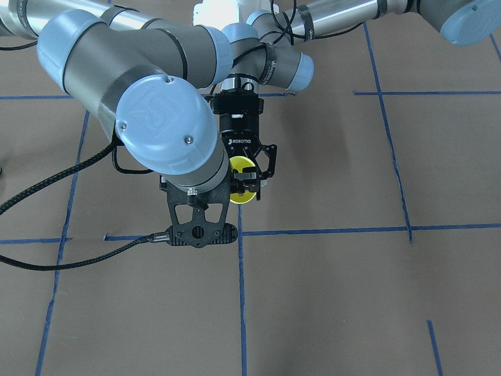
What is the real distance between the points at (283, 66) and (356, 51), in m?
0.472
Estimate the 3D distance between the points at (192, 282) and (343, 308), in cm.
33.2
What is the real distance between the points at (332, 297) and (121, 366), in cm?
45.1
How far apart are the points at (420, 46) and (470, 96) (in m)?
0.219
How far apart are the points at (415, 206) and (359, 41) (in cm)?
54.0
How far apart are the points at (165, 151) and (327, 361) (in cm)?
61.9
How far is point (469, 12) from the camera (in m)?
0.678
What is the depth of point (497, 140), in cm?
97.3
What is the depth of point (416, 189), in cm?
90.0
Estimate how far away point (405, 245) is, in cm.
84.3
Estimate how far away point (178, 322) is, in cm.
75.2
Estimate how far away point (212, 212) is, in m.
0.853
